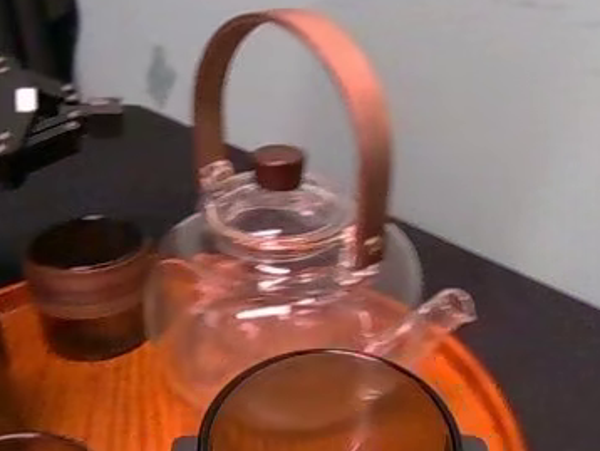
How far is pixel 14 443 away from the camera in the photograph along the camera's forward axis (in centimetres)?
23.0

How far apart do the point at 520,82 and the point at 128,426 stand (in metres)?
0.33

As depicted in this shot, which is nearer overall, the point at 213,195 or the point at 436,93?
the point at 213,195

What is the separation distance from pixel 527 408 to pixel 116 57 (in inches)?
30.38

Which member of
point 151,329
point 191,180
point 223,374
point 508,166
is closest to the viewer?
point 223,374

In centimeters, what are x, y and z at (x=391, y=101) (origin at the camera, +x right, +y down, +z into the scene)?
(7.4, -10.1, 54.4)

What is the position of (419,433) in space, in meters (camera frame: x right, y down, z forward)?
(0.033, 0.058, 0.180)

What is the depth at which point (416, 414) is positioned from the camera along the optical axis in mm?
180

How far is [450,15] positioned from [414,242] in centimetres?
16.9

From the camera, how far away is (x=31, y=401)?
1.110 ft

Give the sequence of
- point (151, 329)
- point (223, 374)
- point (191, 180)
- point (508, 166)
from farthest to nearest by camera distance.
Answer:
1. point (191, 180)
2. point (508, 166)
3. point (151, 329)
4. point (223, 374)

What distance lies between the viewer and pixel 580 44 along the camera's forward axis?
1.340ft

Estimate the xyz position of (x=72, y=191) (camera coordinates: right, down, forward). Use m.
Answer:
(-0.209, -0.031, 0.610)

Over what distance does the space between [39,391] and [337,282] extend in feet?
0.57

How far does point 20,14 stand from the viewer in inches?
38.01

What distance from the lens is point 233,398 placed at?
178mm

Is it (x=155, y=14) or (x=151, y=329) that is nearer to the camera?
(x=151, y=329)

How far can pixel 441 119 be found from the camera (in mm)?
509

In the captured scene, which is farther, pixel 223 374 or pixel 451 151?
pixel 451 151

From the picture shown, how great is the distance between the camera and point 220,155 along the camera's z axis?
0.37m

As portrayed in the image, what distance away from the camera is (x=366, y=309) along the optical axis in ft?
0.97

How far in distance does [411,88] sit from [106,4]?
1.817 ft

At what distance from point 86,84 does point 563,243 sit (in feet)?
2.66
